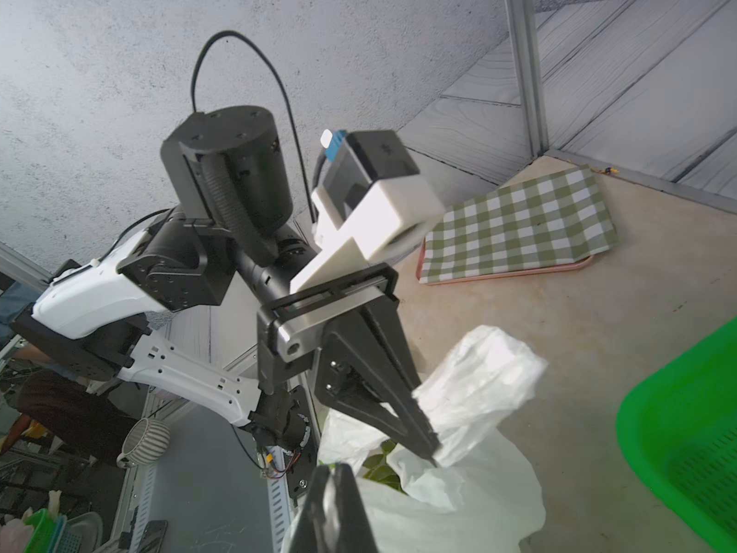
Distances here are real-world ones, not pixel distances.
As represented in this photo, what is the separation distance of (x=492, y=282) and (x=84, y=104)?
74.5 cm

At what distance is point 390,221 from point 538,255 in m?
0.537

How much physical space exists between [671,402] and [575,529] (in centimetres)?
15.9

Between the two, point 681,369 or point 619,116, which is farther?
point 619,116

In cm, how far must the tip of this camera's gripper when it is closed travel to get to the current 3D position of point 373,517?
10.5

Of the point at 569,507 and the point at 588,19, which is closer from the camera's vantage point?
the point at 569,507

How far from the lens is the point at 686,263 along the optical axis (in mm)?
481

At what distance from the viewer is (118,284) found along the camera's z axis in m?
0.268

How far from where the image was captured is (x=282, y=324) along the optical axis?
153 millimetres

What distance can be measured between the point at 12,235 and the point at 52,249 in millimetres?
59

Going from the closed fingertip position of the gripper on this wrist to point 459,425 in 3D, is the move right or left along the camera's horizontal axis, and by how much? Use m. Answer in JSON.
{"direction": "right", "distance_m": 0.051}

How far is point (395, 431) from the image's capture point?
0.543 feet

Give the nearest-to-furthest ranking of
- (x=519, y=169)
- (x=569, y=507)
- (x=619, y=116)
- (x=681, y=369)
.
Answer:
(x=681, y=369), (x=569, y=507), (x=619, y=116), (x=519, y=169)

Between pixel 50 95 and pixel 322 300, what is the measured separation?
24.00 inches

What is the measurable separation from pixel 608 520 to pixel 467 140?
0.646m

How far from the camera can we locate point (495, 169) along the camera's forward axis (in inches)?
31.06

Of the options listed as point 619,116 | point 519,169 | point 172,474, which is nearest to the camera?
point 619,116

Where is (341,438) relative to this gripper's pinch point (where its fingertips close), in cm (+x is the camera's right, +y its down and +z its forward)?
(-1.0, 4.9, 11.6)

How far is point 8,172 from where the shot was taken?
18.30 inches

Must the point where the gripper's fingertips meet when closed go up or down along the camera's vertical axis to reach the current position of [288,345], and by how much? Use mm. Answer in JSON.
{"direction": "up", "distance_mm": 23}

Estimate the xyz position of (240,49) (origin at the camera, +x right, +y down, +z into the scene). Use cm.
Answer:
(-21.6, -35.1, 51.3)

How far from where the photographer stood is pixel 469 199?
29.01 inches

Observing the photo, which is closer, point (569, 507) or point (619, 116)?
point (569, 507)

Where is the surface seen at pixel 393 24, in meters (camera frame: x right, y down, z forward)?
(0.038, -0.410, 0.576)

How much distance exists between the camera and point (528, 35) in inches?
25.20

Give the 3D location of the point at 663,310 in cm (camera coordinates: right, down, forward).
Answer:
(38.7, 4.3, 45.6)

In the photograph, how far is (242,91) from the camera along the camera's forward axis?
0.541 meters
